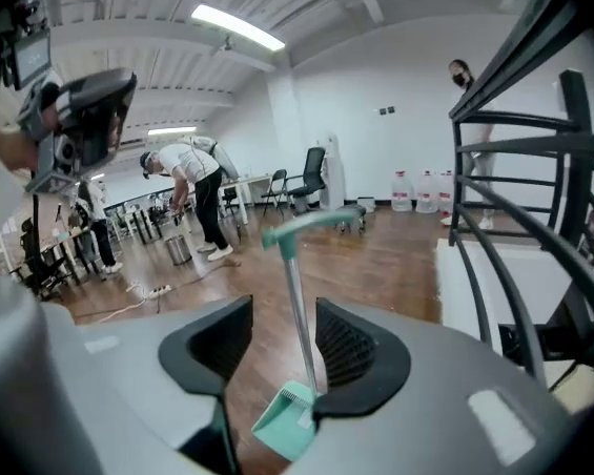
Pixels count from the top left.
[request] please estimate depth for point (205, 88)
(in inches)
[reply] Its depth is about 85 in.
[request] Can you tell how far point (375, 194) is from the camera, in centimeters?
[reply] 225 cm.
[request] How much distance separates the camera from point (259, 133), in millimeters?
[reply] Around 2883 mm.
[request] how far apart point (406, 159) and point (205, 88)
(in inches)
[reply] The distance is about 157 in.
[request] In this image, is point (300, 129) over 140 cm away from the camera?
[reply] Yes.
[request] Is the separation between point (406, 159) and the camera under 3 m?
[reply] Yes.
